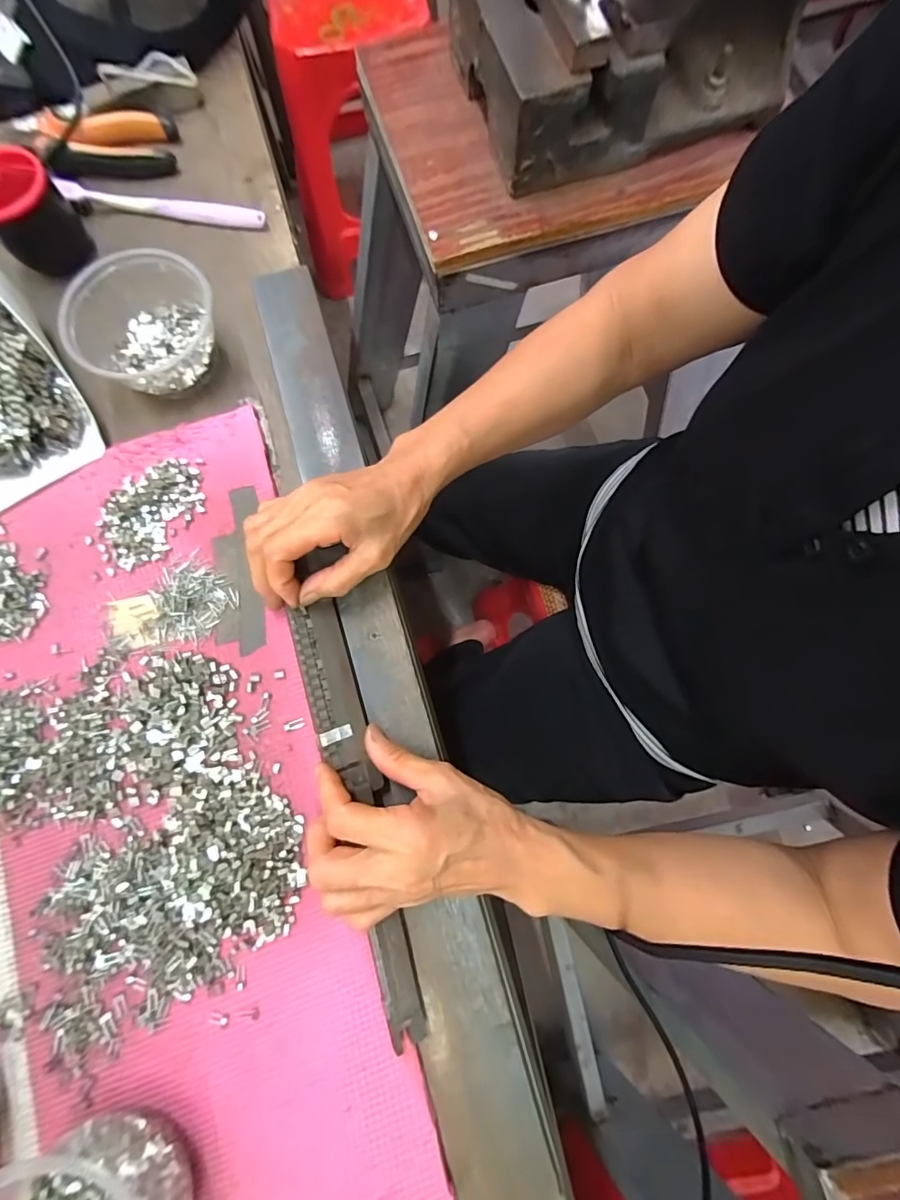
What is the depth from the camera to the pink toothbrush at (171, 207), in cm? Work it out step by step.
Opposite edges: (58, 191), (266, 222)
Real span across the view ≈ 18.4 cm
Span in the image = √((266 - 58)² + (222 - 191)²) = 210 px
Focal length ≈ 480 px
Distance = focal length · real span / span in the image = 480 · 18.4 / 210 = 42.1 cm
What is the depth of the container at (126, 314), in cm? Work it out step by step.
Opposite edges: (56, 323), (214, 323)
Real span across the view ≈ 12.0 cm
Span in the image = 214 - 56 = 158 px
Distance = focal length · real span / span in the image = 480 · 12.0 / 158 = 36.5 cm
